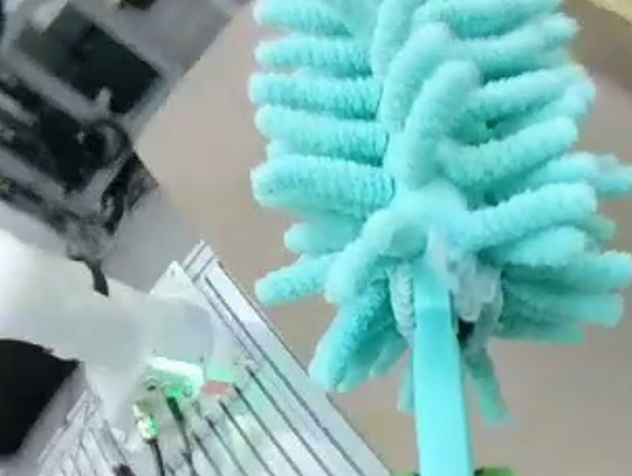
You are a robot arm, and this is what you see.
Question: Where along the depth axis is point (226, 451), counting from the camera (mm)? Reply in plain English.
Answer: That's 860 mm.

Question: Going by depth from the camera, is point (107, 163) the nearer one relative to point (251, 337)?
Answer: No

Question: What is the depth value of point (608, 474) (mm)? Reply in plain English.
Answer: Around 541 mm.

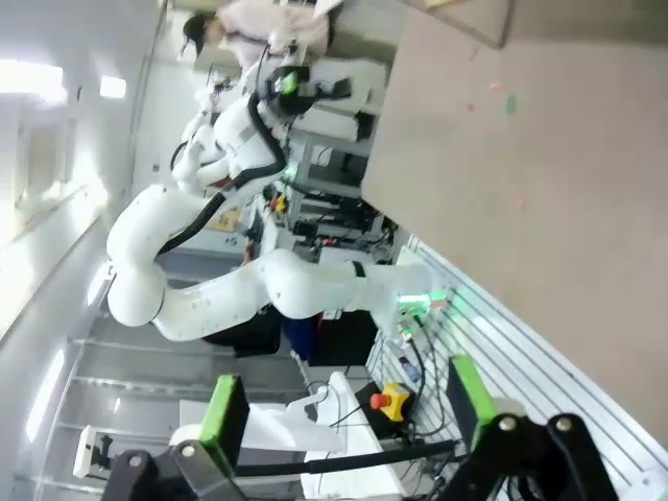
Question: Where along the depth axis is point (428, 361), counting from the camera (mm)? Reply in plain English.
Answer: That's 794 mm.

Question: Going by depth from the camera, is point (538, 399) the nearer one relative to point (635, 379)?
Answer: No

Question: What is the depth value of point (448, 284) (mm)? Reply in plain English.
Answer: Around 756 mm.

